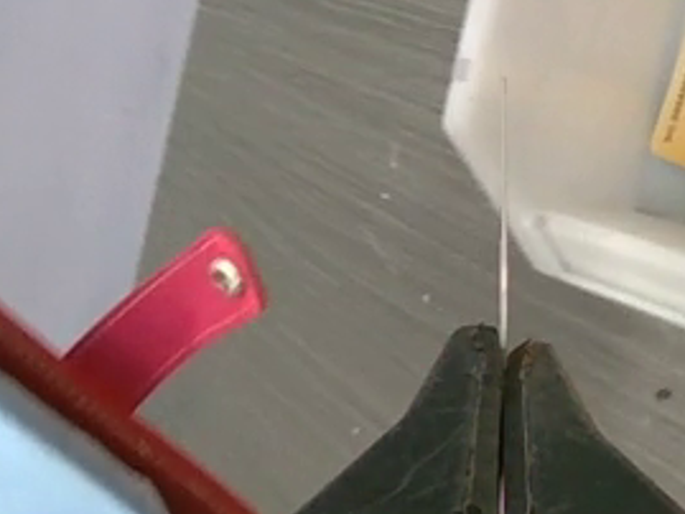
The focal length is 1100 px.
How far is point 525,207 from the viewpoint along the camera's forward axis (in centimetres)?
32.5

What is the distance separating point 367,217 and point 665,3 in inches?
7.41

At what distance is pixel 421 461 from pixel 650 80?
0.887ft

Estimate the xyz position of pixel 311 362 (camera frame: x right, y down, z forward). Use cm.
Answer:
(-1.2, 4.9, 51.9)

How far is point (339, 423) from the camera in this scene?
49.5 cm

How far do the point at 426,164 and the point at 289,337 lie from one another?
0.419ft

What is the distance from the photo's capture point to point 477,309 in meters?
0.42

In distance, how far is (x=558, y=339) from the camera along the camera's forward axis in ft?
1.24

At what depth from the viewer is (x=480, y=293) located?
418mm

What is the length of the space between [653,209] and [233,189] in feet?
1.00

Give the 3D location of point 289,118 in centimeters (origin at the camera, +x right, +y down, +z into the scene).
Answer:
(-2.4, -6.9, 56.0)

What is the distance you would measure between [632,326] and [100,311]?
503 mm

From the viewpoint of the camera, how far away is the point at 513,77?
1.024ft

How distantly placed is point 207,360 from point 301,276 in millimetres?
106

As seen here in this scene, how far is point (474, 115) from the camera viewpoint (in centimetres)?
30.9

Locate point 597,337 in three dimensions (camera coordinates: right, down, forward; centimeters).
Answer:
(8.6, 2.7, 36.2)

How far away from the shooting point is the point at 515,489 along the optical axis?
8.9cm

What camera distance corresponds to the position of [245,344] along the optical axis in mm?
576
